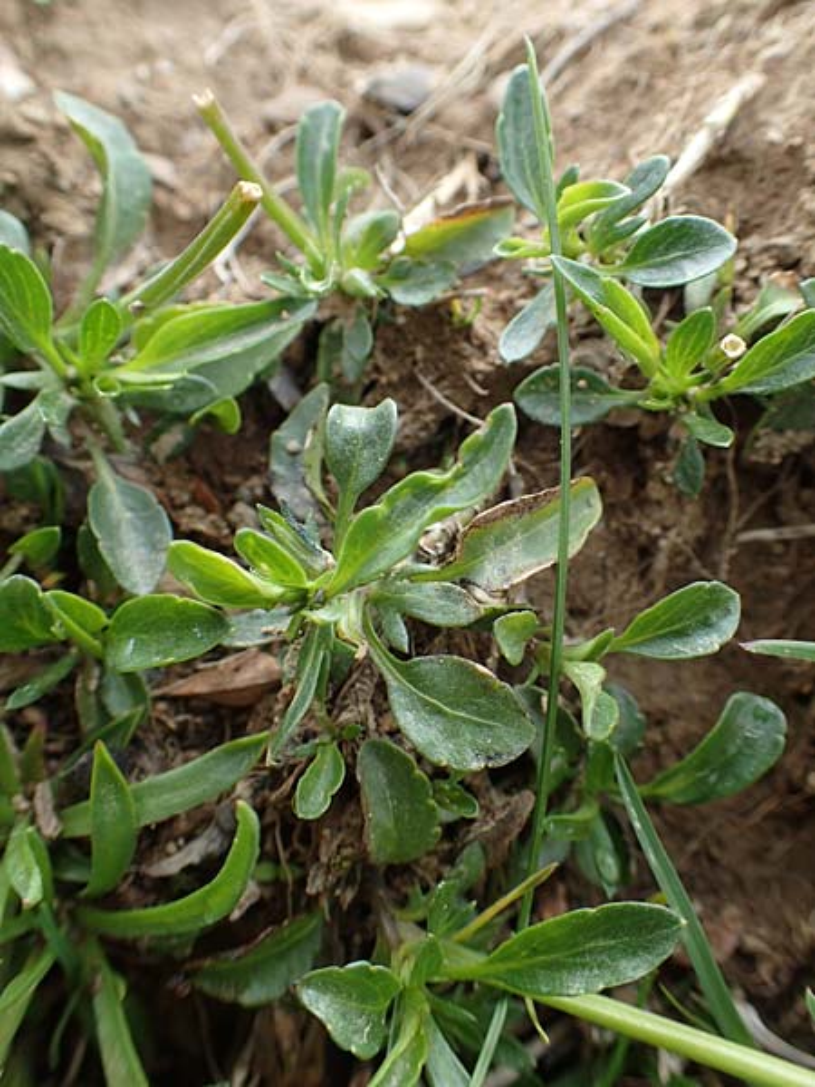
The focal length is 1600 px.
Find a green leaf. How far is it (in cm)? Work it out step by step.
Location: (683, 912)
Endpoints: (614, 759), (741, 1042)
Apparent size = sqrt((741 - 614)**2 + (1042 - 759)**2) = 310 px
Actual size ~ 4.4 cm
Distance from the camera = focal length * actual size / apparent size = 1600 * 4.4 / 310 = 22.7 cm
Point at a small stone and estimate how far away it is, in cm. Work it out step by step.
Location: (401, 87)
Endpoints: (363, 95), (435, 80)
Apparent size = sqrt((435 - 363)**2 + (95 - 80)**2) = 74 px
Actual size ~ 1.4 cm
Distance from the camera = focal length * actual size / apparent size = 1600 * 1.4 / 74 = 30.3 cm
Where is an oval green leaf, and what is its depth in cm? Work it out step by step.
Location: (192, 903)
Endpoints: (104, 935), (259, 846)
Apparent size = sqrt((259 - 104)**2 + (935 - 846)**2) = 179 px
Actual size ~ 2.5 cm
Distance from the camera = focal length * actual size / apparent size = 1600 * 2.5 / 179 = 22.3 cm
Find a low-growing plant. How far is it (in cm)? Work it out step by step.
Location: (381, 595)
Endpoints: (116, 667), (591, 482)
Apparent size = sqrt((591 - 116)**2 + (667 - 482)**2) = 510 px
Actual size ~ 6.8 cm
Distance from the camera = focal length * actual size / apparent size = 1600 * 6.8 / 510 = 21.3 cm
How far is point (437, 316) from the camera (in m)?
0.26
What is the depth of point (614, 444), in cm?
25.4
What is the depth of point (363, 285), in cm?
24.3
